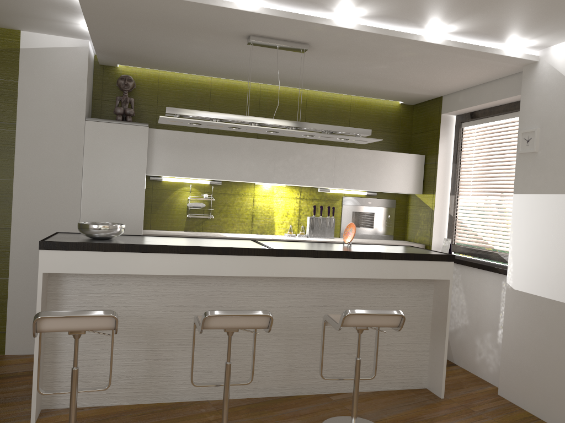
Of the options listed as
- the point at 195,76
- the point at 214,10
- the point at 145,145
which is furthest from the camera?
the point at 195,76

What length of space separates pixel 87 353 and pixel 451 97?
4087mm

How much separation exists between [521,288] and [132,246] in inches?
115

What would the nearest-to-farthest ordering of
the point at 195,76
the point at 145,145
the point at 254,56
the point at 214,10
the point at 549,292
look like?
1. the point at 214,10
2. the point at 549,292
3. the point at 254,56
4. the point at 145,145
5. the point at 195,76

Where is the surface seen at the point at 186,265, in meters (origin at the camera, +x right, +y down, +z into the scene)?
(-0.64, 0.36, 3.23)

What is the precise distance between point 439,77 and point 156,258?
296cm

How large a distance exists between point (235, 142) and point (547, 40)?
2.74m

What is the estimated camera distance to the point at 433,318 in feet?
13.1

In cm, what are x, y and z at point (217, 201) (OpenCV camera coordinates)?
(-68, -10, 509)

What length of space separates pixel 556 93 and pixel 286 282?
2.42 metres

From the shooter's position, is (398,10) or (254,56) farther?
(254,56)

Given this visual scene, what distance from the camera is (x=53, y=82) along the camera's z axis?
4.19 m

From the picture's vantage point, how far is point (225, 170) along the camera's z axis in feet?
15.6

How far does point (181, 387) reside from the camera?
347cm

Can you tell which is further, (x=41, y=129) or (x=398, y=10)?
(x=41, y=129)

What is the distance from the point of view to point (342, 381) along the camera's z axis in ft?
12.5

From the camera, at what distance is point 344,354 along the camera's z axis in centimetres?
381

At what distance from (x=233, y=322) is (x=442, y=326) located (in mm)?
1938

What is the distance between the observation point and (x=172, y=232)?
477cm

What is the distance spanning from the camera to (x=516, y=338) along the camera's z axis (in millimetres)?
3837

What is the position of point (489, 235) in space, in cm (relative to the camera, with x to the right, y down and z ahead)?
(196, 23, 463)

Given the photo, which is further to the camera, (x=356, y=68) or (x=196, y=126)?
(x=356, y=68)

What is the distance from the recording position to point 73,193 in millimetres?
4268
